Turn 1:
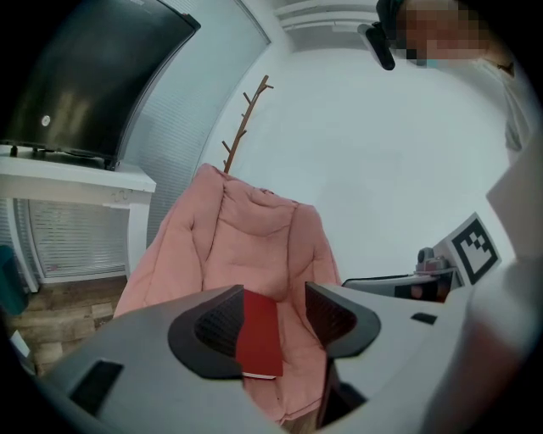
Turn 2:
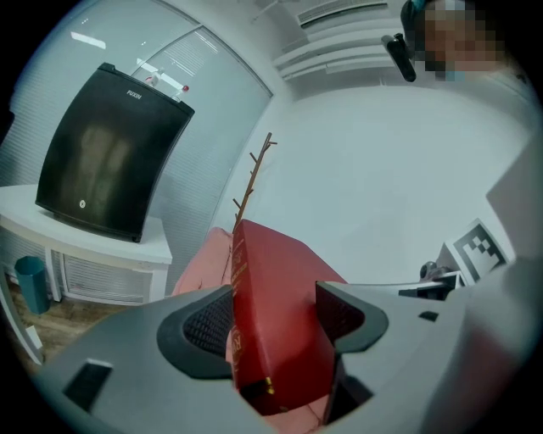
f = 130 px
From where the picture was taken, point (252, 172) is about 1043 millimetres away.
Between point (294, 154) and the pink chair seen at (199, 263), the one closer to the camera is the pink chair seen at (199, 263).
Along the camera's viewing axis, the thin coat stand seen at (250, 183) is 950 millimetres out.
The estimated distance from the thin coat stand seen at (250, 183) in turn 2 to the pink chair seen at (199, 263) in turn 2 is 682 millimetres.
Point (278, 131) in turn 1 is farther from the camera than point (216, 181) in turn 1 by 373 millimetres.
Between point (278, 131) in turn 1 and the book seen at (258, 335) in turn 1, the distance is 1141 millimetres.
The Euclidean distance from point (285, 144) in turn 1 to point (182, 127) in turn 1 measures 708 millimetres.
